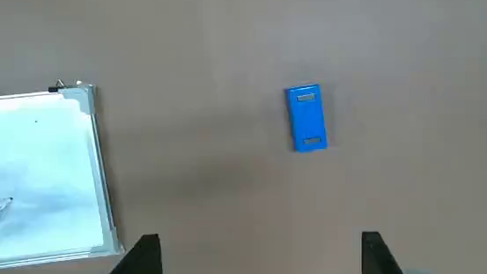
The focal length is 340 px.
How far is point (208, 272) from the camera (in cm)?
61.7
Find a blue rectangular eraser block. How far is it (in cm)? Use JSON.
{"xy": [304, 98], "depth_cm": 55.7}
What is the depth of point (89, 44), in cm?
55.9
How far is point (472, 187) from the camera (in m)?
0.62
